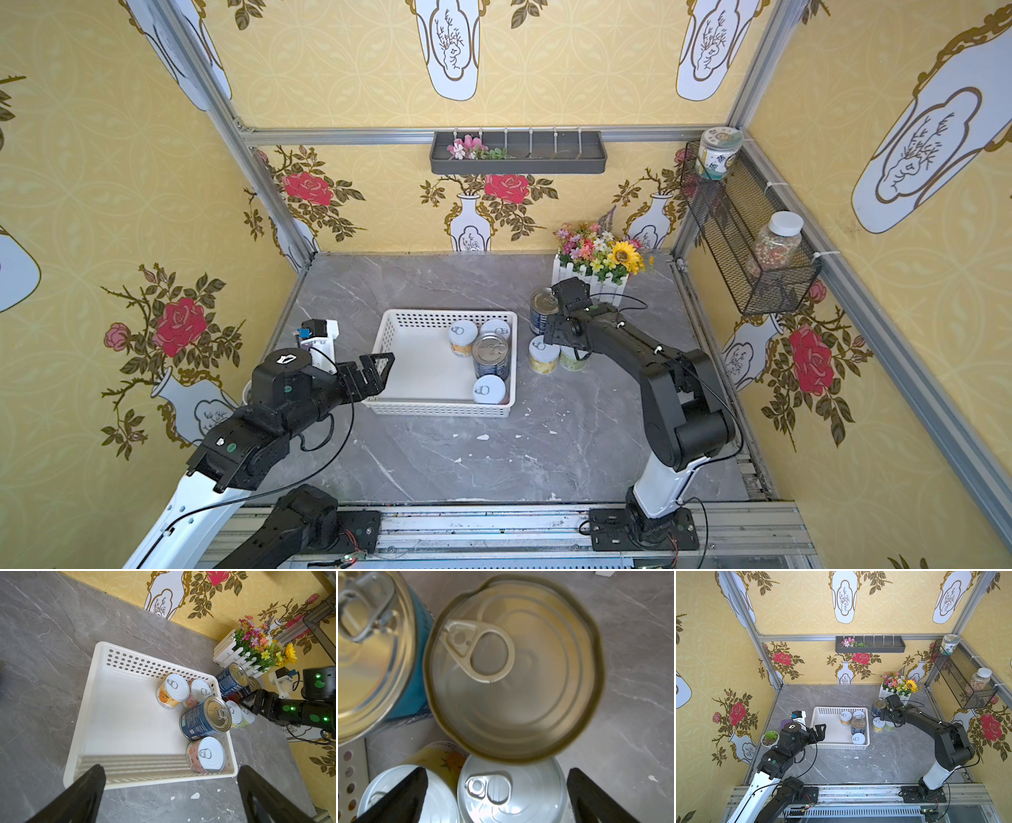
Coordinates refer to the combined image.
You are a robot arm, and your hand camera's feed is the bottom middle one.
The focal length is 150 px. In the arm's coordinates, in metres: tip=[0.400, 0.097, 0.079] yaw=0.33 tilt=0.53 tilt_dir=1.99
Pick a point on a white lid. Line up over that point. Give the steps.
White lid: at (512, 789)
Where the gripper would land: (495, 767)
Error right in the image ≈ 0.012 m
Error up in the image ≈ -0.015 m
Image right, in the arm's axes = (cos(yaw), sin(yaw)) = (cos(0.33), sin(0.33)) = (0.946, 0.324)
Image up, in the arm's axes = (-sin(yaw), cos(yaw)) = (-0.324, 0.946)
Move = error right × image right + error up × image up = 0.012 × (0.946, 0.324) + (-0.015) × (-0.324, 0.946) = (0.016, -0.010) m
New position = tip + move = (0.400, 0.097) + (0.016, -0.010) = (0.416, 0.087) m
Distance to move = √(0.016² + (-0.010)²) = 0.019 m
Lined up before the move (within 0.02 m)? 0.019 < 0.02, so yes
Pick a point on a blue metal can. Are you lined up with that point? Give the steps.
Blue metal can: at (338, 647)
Where the gripper would land: (495, 767)
Error right in the image ≈ -0.066 m
Error up in the image ≈ 0.065 m
Image right, in the arm's axes = (cos(yaw), sin(yaw)) = (cos(0.33), sin(0.33)) = (0.946, 0.324)
Image up, in the arm's axes = (-sin(yaw), cos(yaw)) = (-0.324, 0.946)
Move = error right × image right + error up × image up = -0.066 × (0.946, 0.324) + 0.065 × (-0.324, 0.946) = (-0.083, 0.040) m
New position = tip + move = (0.400, 0.097) + (-0.083, 0.040) = (0.317, 0.137) m
Distance to move = √((-0.083)² + 0.040²) = 0.092 m
Lined up (within 0.02 m)? 0.092 ≥ 0.02, so no
